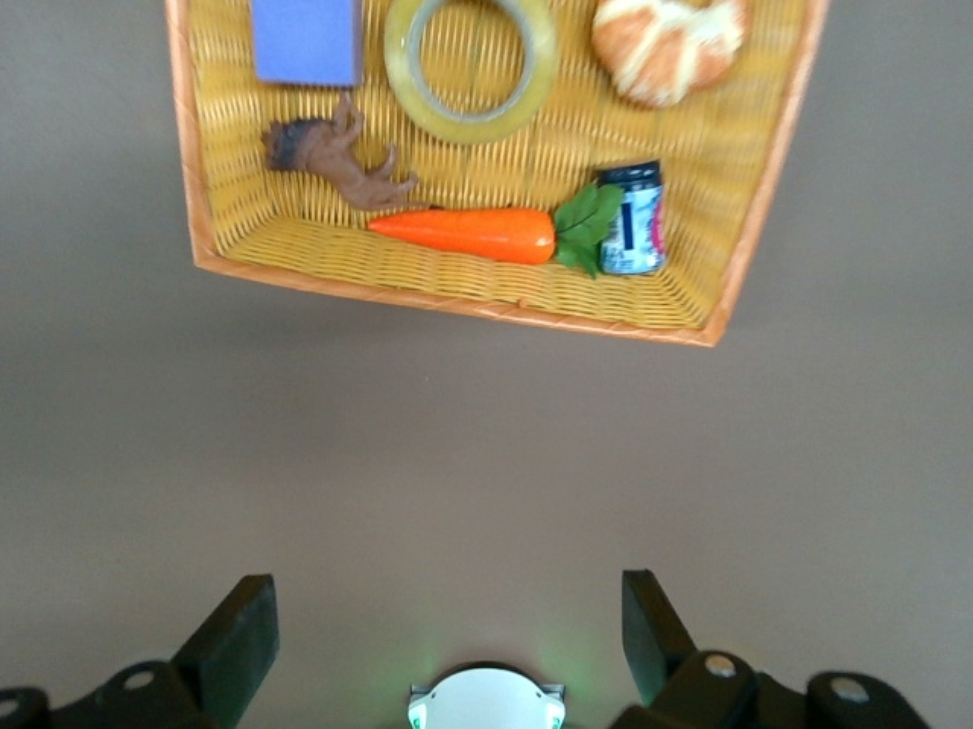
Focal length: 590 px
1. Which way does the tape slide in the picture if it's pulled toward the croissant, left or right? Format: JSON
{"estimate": "right"}
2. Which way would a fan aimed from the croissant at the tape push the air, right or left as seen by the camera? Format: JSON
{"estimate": "left"}
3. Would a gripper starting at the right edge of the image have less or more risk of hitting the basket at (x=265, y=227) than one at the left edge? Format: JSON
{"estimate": "less"}
